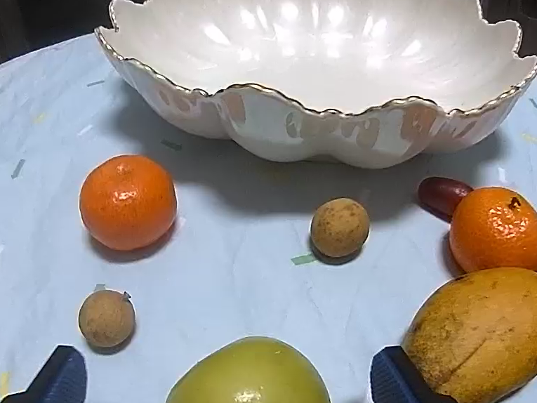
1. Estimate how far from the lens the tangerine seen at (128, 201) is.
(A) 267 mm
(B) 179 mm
B
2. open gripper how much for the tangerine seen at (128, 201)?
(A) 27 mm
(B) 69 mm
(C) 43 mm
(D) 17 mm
C
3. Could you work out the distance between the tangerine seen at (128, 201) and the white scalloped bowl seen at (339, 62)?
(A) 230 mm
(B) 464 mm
A
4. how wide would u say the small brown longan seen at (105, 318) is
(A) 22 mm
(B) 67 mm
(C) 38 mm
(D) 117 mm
A
